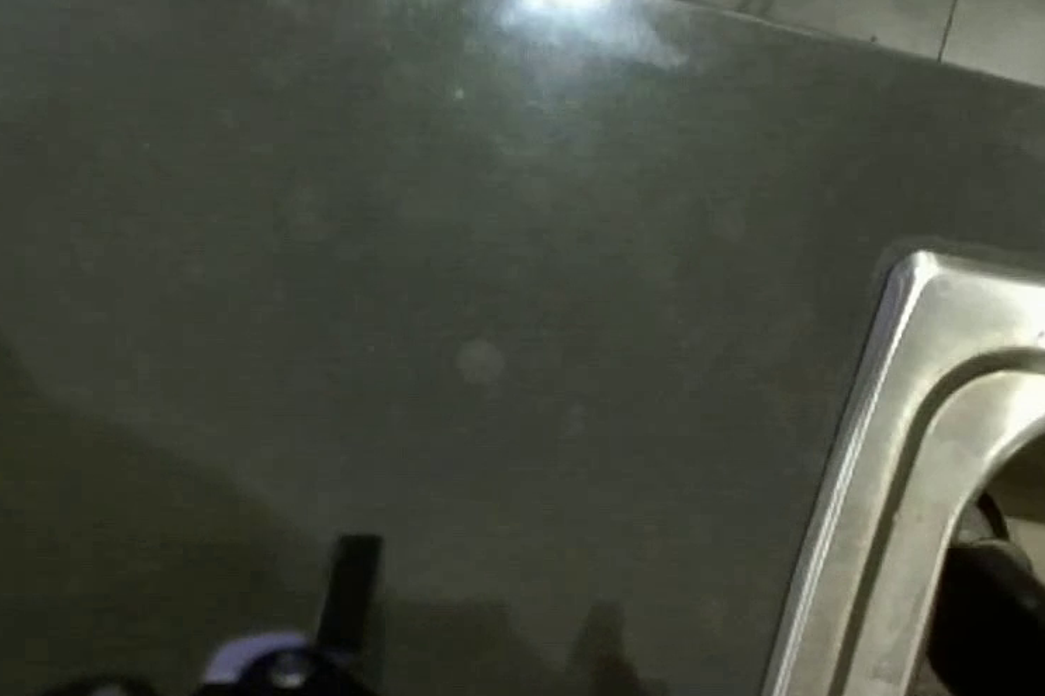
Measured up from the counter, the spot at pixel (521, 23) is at 0.0 in.
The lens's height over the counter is 11.5 in.
